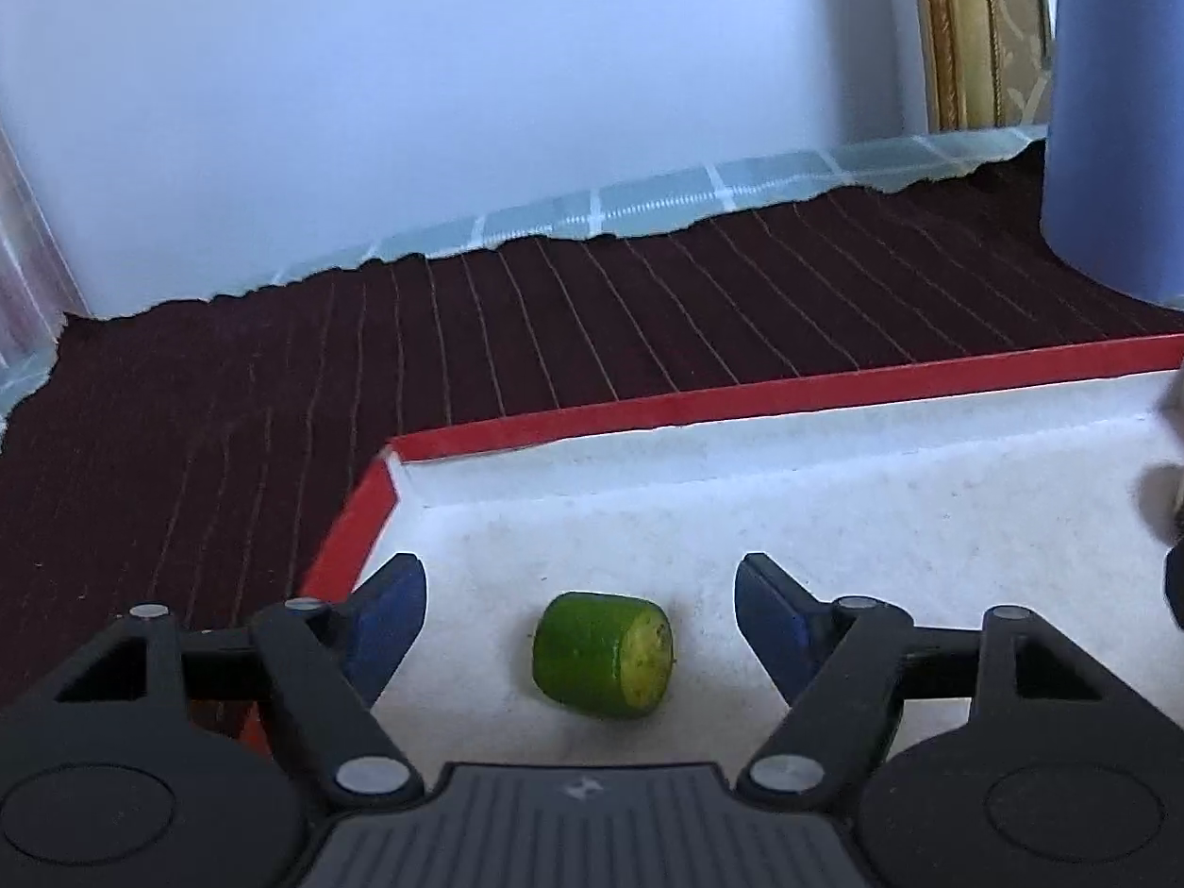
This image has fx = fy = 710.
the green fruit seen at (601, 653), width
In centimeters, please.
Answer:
About 3.7 cm.
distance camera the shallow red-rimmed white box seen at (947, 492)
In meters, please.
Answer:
I'd estimate 0.215 m.
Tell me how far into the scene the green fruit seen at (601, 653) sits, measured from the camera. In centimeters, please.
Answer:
I'd say 16.8 cm.
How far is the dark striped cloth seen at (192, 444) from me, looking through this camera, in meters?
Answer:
That's 0.354 m.
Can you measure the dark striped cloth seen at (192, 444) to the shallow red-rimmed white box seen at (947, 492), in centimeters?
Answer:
Close to 36.9 cm.
